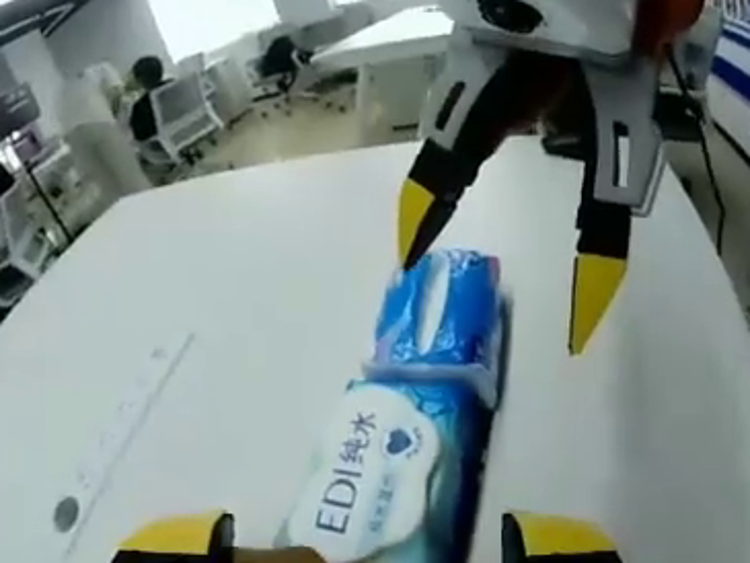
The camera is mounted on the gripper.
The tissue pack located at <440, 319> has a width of 9.3 centimetres.
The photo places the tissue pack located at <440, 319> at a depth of 30.0 centimetres.
